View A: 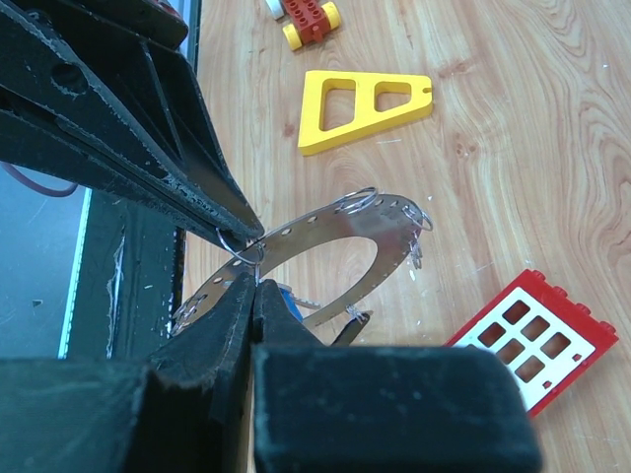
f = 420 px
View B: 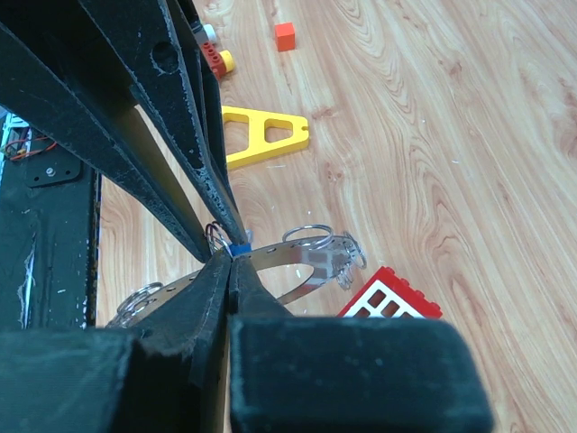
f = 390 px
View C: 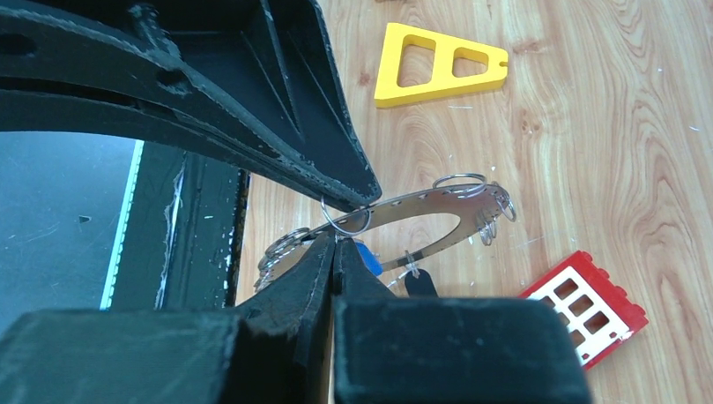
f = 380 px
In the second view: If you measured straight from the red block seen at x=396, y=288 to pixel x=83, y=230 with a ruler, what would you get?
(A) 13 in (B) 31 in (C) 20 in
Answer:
A
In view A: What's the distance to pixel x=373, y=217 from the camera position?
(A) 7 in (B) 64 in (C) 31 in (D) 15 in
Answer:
A
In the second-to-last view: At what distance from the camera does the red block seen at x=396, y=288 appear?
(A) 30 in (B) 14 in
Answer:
B
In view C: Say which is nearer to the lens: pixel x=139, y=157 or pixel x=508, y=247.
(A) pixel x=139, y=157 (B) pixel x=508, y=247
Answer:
B
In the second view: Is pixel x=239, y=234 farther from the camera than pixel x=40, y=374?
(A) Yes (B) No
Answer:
A
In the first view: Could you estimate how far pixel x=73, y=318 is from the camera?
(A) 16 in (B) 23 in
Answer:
A
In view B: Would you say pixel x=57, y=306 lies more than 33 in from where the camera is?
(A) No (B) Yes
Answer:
A
